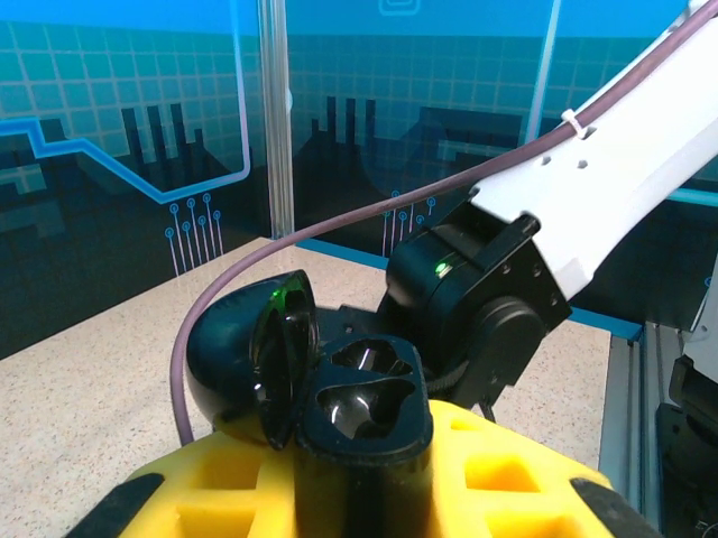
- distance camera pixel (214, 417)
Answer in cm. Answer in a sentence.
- The camera is 6.5 centimetres from pixel (214, 417).
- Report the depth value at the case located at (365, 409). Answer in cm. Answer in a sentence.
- The case located at (365, 409) sits about 7.4 centimetres away.
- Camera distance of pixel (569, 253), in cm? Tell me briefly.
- Somewhere near 19.7 centimetres.
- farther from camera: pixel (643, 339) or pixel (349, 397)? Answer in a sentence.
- It would be pixel (643, 339).
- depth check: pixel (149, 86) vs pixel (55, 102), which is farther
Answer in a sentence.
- Pixel (149, 86) is the farther one.
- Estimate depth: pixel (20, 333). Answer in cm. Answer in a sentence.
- The camera is 59.1 centimetres from pixel (20, 333).
